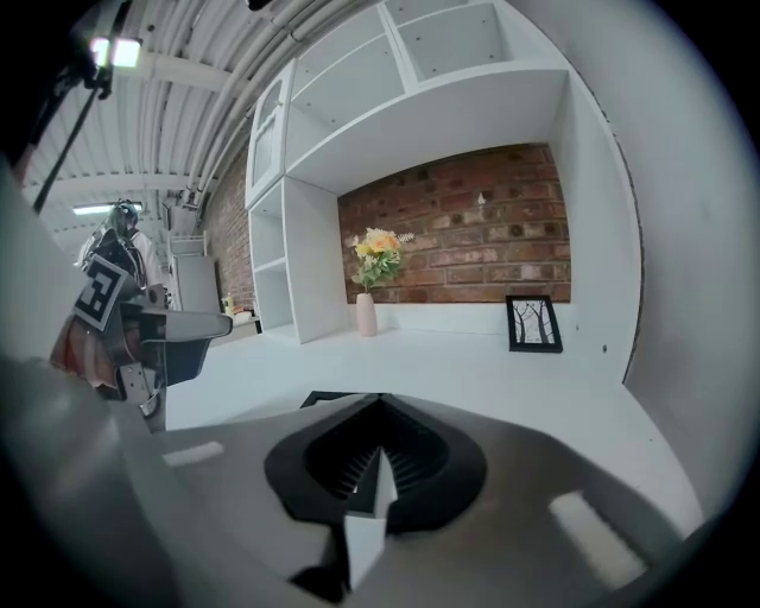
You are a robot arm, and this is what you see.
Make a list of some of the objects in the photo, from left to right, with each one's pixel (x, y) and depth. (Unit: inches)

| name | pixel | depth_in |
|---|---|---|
| white shelf unit | [299, 287] | 19.3 |
| black picture frame | [315, 397] | 9.1 |
| pink vase | [366, 312] | 19.8 |
| yellow flower bouquet | [379, 252] | 16.2 |
| black picture frame | [517, 343] | 12.2 |

